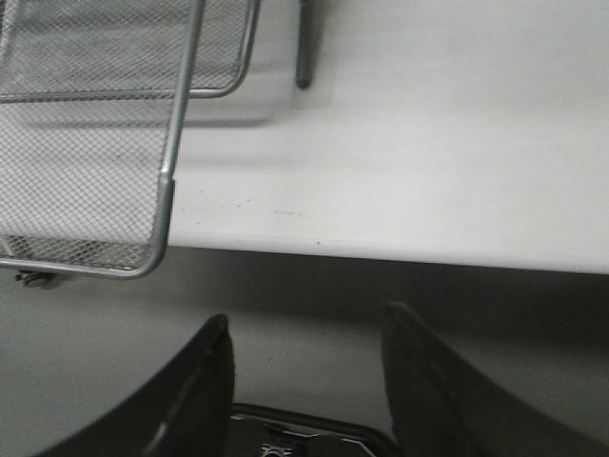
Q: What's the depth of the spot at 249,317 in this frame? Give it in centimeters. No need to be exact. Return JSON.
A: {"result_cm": 109}
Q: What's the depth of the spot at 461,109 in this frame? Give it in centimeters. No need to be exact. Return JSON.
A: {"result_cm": 30}
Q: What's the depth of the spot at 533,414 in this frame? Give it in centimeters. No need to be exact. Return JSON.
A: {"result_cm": 7}
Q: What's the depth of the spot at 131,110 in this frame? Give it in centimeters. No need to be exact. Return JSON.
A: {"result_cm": 37}
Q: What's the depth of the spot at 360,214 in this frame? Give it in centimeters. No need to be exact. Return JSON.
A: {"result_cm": 31}
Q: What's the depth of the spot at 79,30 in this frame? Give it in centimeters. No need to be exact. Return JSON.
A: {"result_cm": 40}
